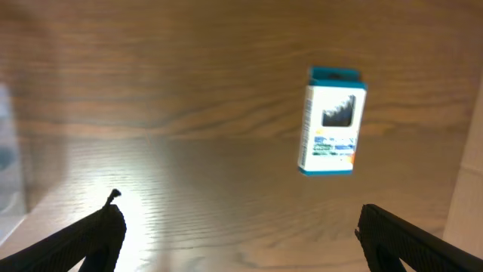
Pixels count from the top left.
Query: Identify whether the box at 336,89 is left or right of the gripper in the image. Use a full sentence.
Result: Aligning the TCP with the box at 336,89 requires a shift to the right.
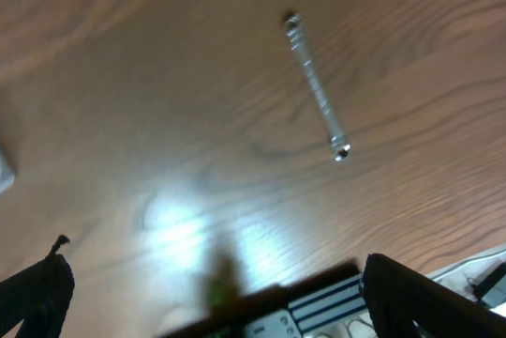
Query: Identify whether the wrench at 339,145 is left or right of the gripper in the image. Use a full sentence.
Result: Aligning the TCP with the wrench at 339,145 requires a shift to the right.
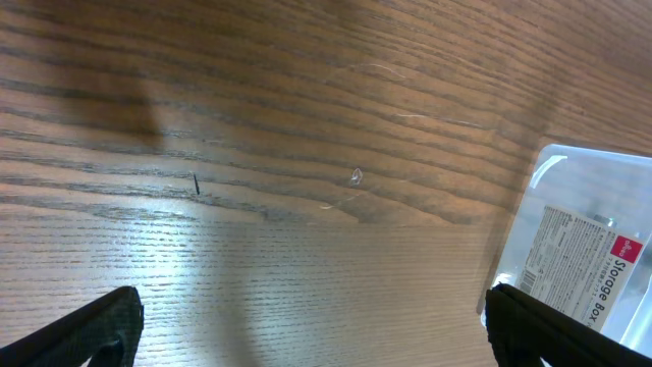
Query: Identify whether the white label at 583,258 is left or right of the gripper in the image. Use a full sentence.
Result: Aligning the TCP with the white label at 583,258 requires a shift to the right.
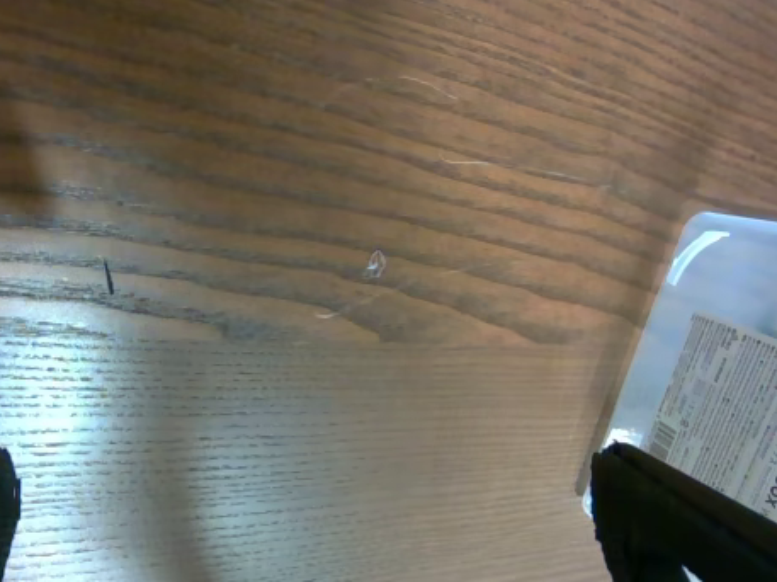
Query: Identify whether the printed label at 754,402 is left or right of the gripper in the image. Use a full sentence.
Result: Aligning the TCP with the printed label at 754,402 requires a shift to the right.
